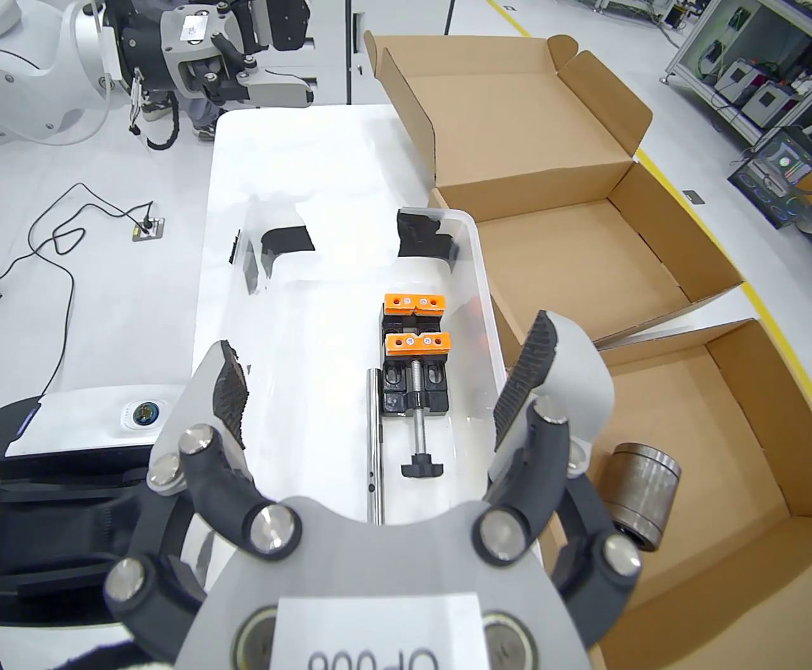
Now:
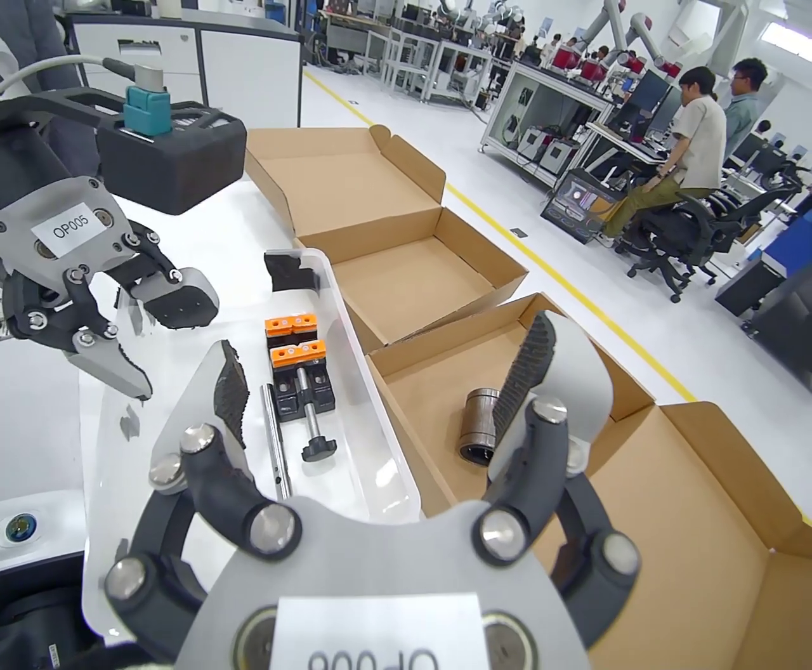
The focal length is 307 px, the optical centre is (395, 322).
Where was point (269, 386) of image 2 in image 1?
[377, 371]
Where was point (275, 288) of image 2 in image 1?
[402, 253]
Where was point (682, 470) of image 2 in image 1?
out of view
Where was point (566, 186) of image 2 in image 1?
[773, 147]
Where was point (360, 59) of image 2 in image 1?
out of view
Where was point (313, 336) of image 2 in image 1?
[436, 322]
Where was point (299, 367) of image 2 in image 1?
[415, 359]
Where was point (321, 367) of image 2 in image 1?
[439, 363]
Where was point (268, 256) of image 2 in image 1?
[402, 215]
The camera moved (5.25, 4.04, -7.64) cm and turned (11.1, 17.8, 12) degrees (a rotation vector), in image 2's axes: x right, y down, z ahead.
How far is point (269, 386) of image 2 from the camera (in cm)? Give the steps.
In image 1: (377, 371)
Lens distortion: small
With the camera's turn undone = (377, 371) rotated by (-11.1, -17.8, -12) degrees = (292, 454)
Parallax in y = 454 − 386 = 68 px
Pixels from centre = 454 − 322 = 132 px
Depth = (focal length × move down − pixels from centre × move ahead) ÷ parallax = (307 × 4.04 − 132 × (-7.64)) ÷ 68 = (1240.28 − (-1008.48)) ÷ 68 = 2248.76 ÷ 68 = 33.1 cm
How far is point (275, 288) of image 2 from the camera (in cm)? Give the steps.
In image 1: (402, 253)
Lens distortion: small
With the camera's turn undone = (402, 253) rotated by (-11.1, -17.8, -12) degrees = (297, 322)
Parallax in y = 322 − 288 = 34 px
Pixels from centre = 322 − 322 = 0 px
Depth = (focal length × move down − pixels from centre × move ahead) ÷ parallax = (307 × 4.04 − 0 × (-7.64)) ÷ 34 = (1240.28 − 0) ÷ 34 = 1240.28 ÷ 34 = 36.5 cm
